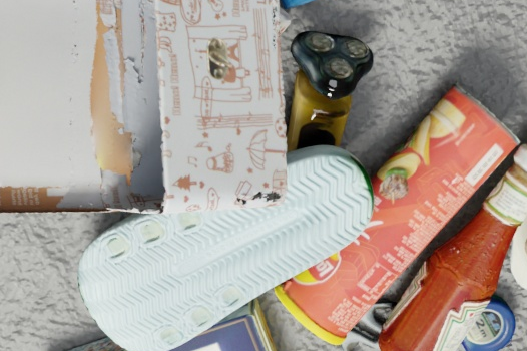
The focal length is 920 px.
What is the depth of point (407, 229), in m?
0.678
